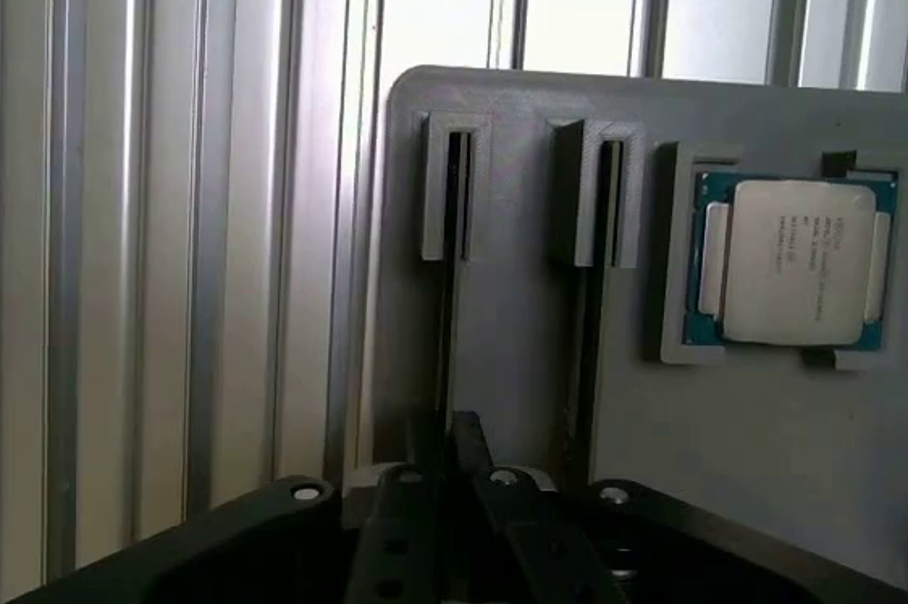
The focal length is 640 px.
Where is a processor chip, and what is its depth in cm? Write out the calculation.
Location: (789, 254)
Opposite edges: (692, 257), (886, 267)
Apparent size = √((886 - 692)² + (267 - 257)²) = 194 px
True size ≈ 5.2 cm
Depth = focal length · true size / apparent size = 640 · 5.2 / 194 = 17.2 cm
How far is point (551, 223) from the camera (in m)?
0.17
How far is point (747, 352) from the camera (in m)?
0.17
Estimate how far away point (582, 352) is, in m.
0.17
